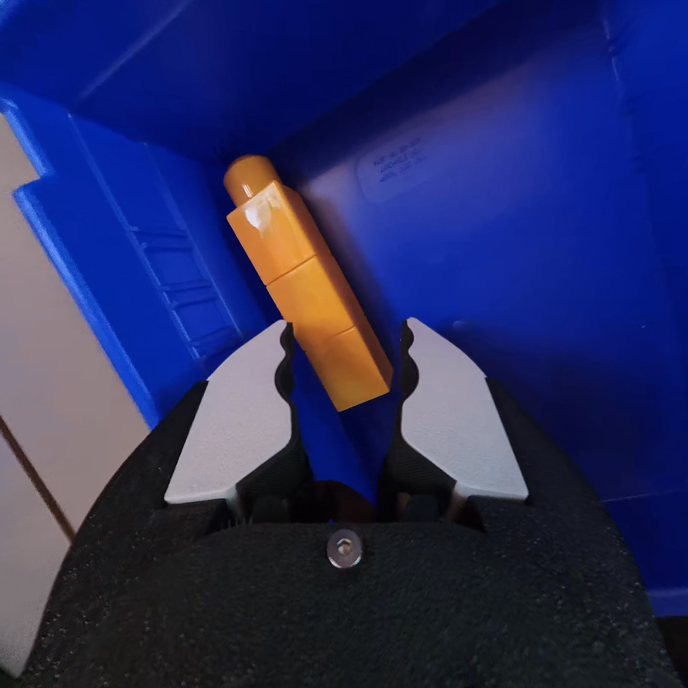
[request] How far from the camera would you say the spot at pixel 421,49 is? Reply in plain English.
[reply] The scene depth at the spot at pixel 421,49 is 13.3 cm.
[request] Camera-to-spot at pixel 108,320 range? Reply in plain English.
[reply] The distance from the camera to the spot at pixel 108,320 is 9.2 cm.
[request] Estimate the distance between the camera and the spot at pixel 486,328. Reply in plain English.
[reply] Measured from the camera, the spot at pixel 486,328 is 16.4 cm away.
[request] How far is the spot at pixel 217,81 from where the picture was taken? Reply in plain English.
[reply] Looking through the camera, the spot at pixel 217,81 is about 11.1 cm away.
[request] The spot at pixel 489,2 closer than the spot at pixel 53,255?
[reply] No
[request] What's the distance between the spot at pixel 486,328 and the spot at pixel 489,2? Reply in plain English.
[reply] The spot at pixel 486,328 and the spot at pixel 489,2 are 14.2 cm apart.
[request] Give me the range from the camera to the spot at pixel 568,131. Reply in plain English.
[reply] In camera coordinates, the spot at pixel 568,131 has a depth of 13.2 cm.
